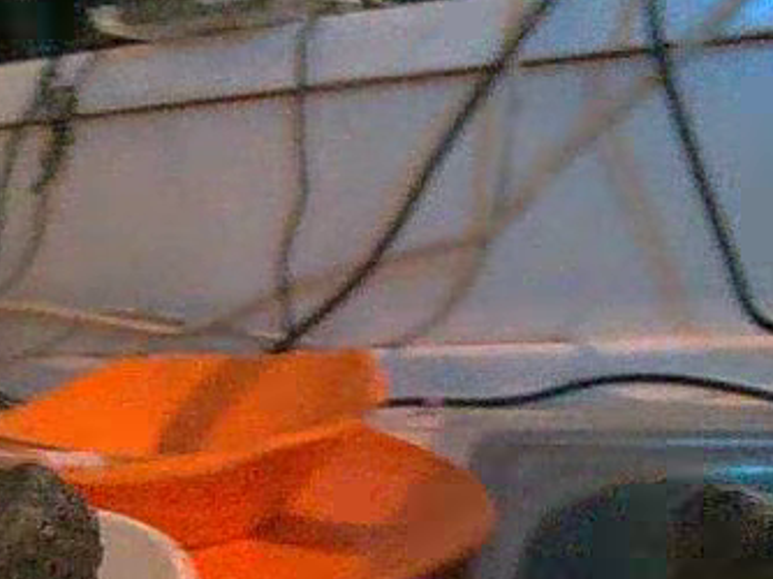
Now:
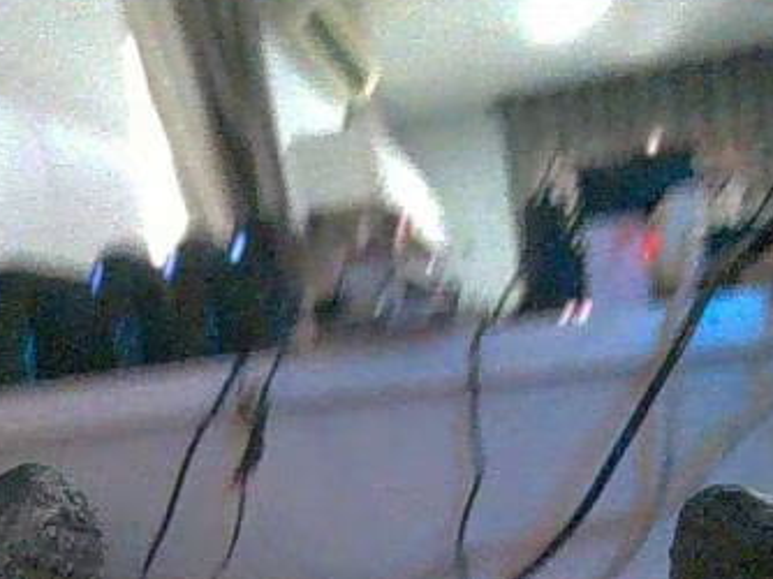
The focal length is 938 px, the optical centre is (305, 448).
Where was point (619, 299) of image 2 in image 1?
out of view
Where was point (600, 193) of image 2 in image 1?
out of view
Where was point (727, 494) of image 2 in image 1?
on the gripper
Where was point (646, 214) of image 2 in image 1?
out of view
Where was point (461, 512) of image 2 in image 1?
[282, 234]
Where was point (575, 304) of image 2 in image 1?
out of view
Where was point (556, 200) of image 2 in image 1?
out of view
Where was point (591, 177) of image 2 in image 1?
out of view
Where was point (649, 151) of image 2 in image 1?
out of view
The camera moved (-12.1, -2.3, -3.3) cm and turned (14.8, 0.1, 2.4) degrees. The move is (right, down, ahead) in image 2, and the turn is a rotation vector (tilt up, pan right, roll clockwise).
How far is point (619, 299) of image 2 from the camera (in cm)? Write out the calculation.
Same point in image 1: out of view, so can't triangulate
Estimated depth ≈ 63.6 cm
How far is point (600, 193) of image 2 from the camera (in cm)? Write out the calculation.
Same point in image 1: out of view, so can't triangulate
Estimated depth ≈ 64.0 cm
